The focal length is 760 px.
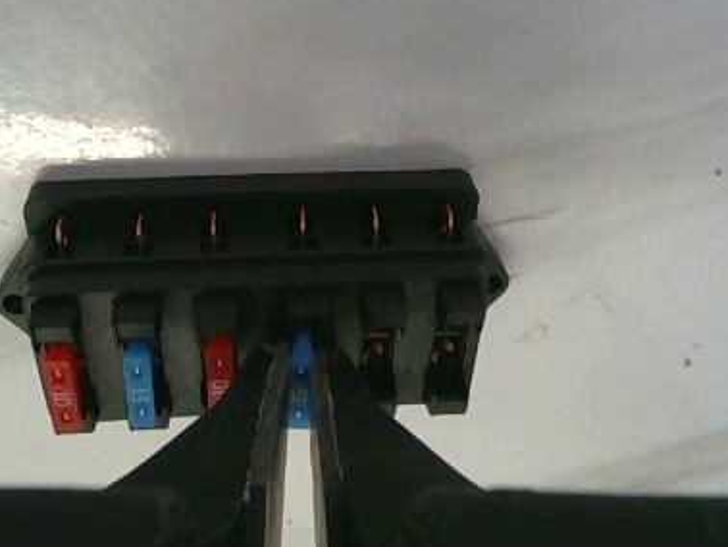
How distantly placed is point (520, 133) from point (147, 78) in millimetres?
78

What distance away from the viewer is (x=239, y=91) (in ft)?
0.49

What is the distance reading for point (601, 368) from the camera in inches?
8.34

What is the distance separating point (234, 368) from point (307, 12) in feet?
0.23

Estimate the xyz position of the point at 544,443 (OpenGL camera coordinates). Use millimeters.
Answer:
(53, -50, -228)

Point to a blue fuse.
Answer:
(303,359)

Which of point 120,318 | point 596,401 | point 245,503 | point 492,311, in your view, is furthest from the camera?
point 596,401

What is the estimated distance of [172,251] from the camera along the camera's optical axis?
0.485 ft

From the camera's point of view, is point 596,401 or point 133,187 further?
point 596,401

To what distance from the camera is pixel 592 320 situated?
0.659ft

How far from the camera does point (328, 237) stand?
15.5cm

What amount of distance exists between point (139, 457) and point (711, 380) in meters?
0.16

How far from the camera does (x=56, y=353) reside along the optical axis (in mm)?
143

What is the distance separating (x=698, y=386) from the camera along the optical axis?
0.22 metres

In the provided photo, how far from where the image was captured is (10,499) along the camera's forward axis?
0.106ft

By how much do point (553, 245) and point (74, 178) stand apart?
11.0 cm

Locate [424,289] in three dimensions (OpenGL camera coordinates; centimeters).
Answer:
(1.2, -0.3, -15.2)

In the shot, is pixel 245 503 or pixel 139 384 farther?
pixel 139 384
